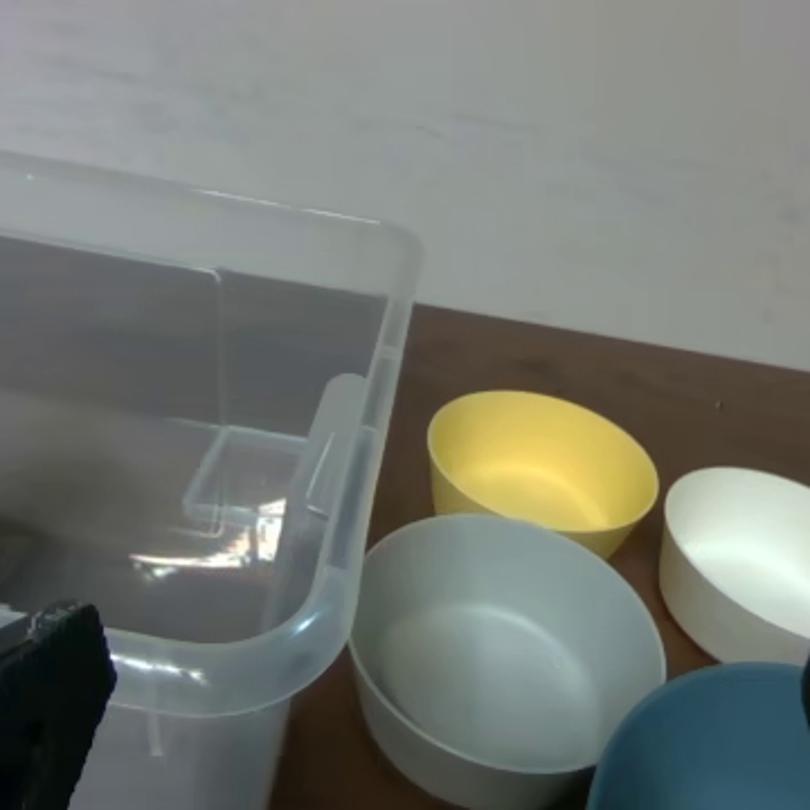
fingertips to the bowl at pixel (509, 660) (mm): 222
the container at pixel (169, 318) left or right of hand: left
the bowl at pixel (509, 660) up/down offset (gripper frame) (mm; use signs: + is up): -152
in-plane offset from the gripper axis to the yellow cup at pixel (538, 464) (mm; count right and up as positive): (+52, -136)
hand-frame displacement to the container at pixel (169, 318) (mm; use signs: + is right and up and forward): (-139, -41, +274)
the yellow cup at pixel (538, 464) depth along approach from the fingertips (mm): 297
